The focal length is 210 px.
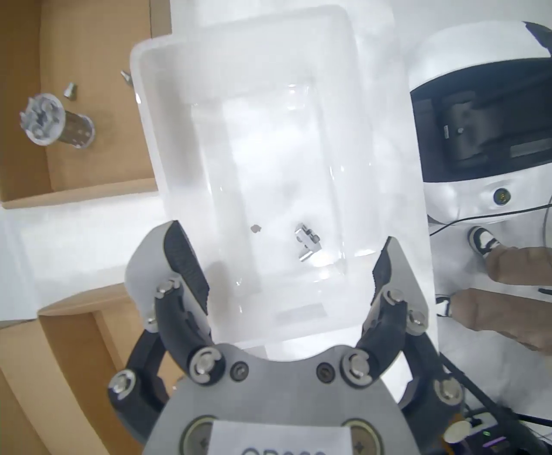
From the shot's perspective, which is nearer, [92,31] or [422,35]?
[92,31]

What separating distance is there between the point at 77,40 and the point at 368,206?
0.460 m

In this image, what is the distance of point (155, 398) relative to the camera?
68 mm

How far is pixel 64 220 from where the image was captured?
0.907 ft

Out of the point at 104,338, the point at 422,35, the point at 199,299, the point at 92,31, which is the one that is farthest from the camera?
the point at 422,35

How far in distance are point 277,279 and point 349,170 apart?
0.604ft

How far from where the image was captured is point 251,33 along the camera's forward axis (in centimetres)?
19.8

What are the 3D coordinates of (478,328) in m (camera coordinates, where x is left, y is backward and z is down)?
(-0.800, -0.731, 0.387)

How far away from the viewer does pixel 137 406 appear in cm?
6.2

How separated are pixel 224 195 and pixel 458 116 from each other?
2.378 feet

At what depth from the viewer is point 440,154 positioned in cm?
59.7

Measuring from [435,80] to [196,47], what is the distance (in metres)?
0.643

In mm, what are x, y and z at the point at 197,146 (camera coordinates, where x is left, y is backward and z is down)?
(99, -274, -110)

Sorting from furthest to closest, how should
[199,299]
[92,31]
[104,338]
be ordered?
[104,338] → [92,31] → [199,299]

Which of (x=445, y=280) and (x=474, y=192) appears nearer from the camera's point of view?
(x=474, y=192)

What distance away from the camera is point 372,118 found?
0.273 m

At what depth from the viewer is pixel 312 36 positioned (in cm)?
21.5

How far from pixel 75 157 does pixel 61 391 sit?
0.318 meters

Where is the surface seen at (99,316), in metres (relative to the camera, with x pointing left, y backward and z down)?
(0.263, -0.300, 0.134)

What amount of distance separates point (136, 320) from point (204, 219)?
0.190 m

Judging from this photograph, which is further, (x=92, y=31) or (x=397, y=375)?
(x=397, y=375)

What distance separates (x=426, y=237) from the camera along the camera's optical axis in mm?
289

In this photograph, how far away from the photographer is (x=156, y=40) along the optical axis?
18.7 cm
